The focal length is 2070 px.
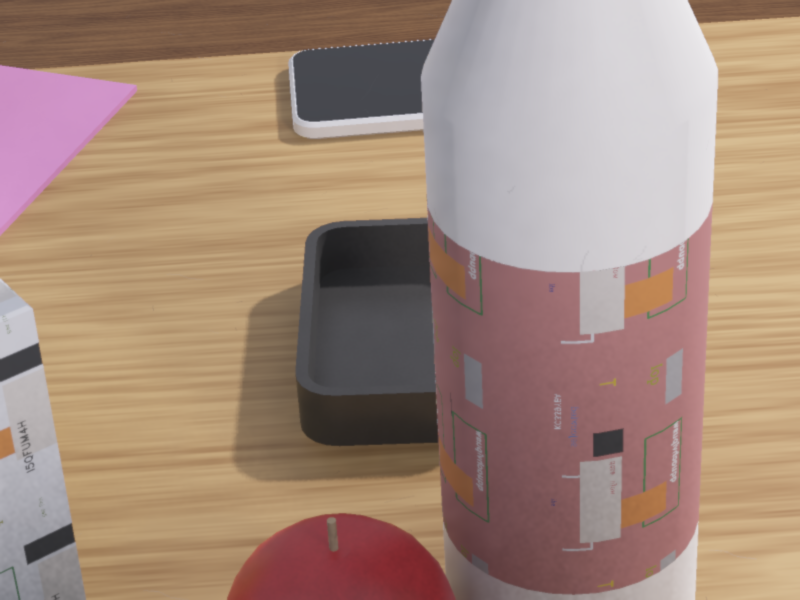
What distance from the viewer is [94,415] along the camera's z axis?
729 millimetres

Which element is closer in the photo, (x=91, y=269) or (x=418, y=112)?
(x=91, y=269)

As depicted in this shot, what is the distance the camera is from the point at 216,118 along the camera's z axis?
89.8 centimetres

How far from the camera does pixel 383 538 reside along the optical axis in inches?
22.74

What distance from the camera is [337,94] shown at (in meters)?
0.893

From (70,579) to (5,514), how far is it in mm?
29

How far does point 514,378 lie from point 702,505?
0.152m

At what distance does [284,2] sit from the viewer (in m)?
2.758

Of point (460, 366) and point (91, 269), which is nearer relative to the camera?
point (460, 366)

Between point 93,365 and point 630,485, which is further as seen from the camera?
point 93,365

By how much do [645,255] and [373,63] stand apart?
40.9 cm

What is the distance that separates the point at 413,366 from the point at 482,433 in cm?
17.6

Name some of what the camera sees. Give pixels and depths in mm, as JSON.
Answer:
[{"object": "tray", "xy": [367, 335], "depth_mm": 755}]

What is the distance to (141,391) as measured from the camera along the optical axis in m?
0.739

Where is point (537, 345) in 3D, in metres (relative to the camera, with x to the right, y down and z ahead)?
(0.036, 0.012, 0.536)

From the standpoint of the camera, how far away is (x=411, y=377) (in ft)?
2.404

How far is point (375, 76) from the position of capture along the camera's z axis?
35.62 inches

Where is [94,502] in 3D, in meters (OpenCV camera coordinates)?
(-0.102, 0.067, 0.690)
